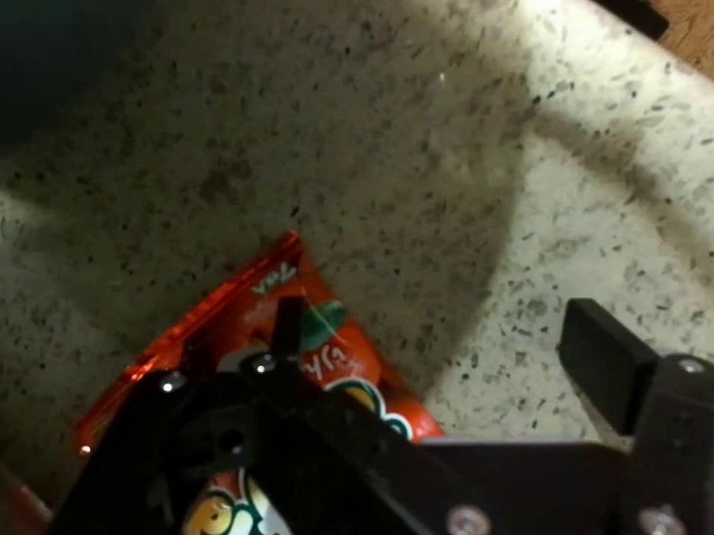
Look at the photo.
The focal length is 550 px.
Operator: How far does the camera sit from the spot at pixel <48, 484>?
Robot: around 19.3 centimetres
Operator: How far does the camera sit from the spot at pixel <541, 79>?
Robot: around 16.8 centimetres
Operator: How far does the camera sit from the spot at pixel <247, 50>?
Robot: around 18.0 centimetres
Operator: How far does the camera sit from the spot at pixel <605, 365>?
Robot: around 14.1 centimetres
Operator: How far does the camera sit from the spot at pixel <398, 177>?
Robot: around 17.4 centimetres
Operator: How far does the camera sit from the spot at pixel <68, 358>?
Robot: around 19.1 centimetres
